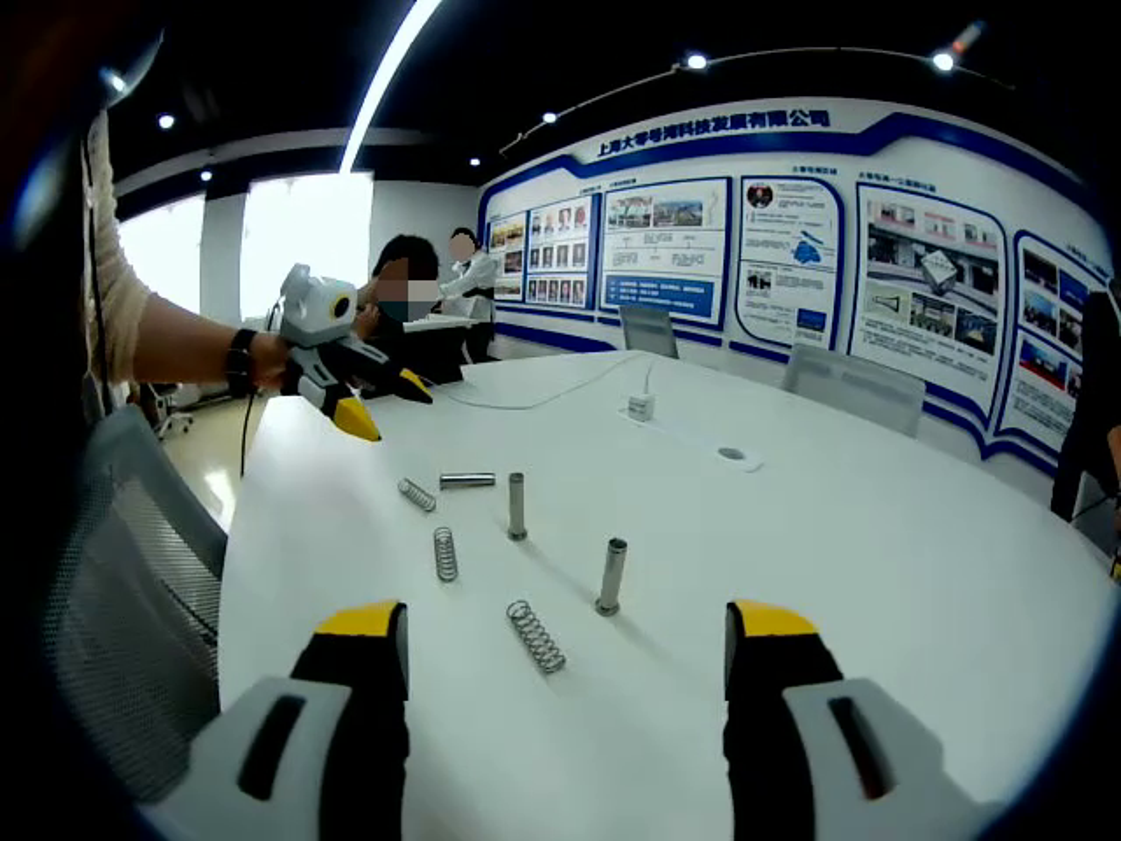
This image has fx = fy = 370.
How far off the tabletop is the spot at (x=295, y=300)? About 7.8 inches.
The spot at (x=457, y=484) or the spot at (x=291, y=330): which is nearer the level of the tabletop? The spot at (x=457, y=484).
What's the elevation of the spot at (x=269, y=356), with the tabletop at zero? About 5.8 inches.
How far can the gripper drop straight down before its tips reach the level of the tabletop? About 3.6 inches.
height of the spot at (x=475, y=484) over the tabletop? About 0.0 inches.
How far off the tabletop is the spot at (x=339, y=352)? About 5.4 inches.
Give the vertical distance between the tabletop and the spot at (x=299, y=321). About 7.0 inches.
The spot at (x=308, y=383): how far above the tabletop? About 5.0 inches.
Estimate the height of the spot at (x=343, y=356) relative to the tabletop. About 5.3 inches.
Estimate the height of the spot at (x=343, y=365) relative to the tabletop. About 4.9 inches.
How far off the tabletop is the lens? About 7.7 inches.
